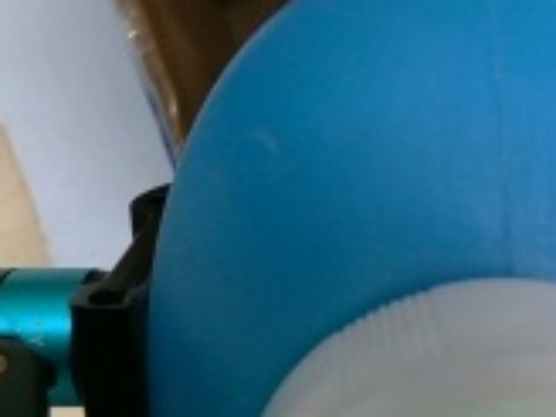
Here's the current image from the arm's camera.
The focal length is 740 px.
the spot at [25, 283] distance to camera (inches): 4
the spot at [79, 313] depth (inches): 4
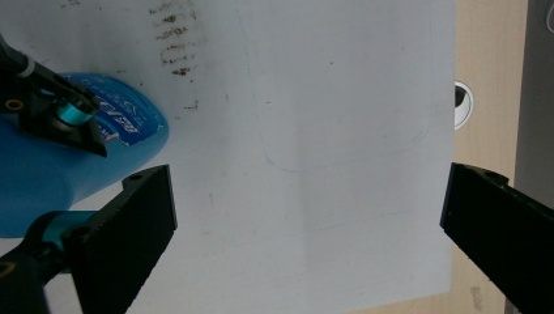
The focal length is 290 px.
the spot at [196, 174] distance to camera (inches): 11
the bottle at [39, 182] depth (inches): 5
